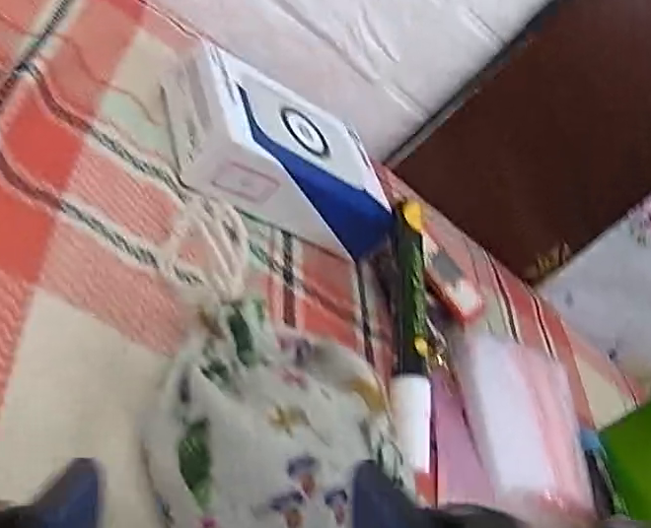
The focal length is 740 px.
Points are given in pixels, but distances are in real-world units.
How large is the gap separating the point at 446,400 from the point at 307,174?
0.412 ft

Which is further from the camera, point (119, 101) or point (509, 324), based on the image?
point (509, 324)

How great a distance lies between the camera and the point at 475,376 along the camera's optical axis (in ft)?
1.142

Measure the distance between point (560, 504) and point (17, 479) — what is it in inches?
9.95

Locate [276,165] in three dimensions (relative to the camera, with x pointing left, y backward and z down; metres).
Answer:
(0.020, -0.307, -0.042)

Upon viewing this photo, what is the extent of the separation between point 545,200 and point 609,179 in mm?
52

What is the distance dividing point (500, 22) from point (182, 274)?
307mm

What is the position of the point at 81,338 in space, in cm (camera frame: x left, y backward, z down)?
(7.2, -21.1, 2.2)

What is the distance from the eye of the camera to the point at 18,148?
0.773 ft

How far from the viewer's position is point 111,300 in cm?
22.9

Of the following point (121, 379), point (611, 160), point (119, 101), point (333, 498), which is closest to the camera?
point (333, 498)

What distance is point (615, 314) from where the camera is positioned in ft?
2.019

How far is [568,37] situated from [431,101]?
10.6 cm

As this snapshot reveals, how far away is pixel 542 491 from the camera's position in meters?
0.318

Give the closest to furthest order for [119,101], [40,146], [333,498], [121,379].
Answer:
[333,498] → [121,379] → [40,146] → [119,101]

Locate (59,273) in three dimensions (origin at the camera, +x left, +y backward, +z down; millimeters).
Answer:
(82, -219, 2)

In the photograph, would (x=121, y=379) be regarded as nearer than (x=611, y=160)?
Yes

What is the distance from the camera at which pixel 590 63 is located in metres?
0.467

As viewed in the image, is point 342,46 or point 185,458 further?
point 342,46

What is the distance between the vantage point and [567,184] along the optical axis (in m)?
0.525

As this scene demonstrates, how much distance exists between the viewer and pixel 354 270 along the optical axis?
368 mm

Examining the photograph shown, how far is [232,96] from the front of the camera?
12.19 inches

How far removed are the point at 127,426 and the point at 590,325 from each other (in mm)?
511
